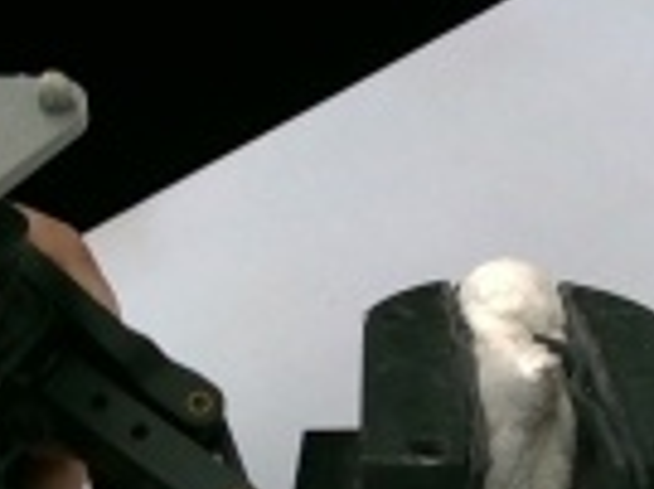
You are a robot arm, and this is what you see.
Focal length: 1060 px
What depth would a depth sensor at the camera report for the spot at pixel (186,423)? Reply in plain English. -> Its depth is about 8.2 in.
Could you estimate how far the spot at pixel (617,210) is from the camera? Reply in plain English. -> 13.5 in from the camera.
What's the distance to the spot at pixel (36,288) from the camera position? Reply in plain English. -> That's 8.3 in.
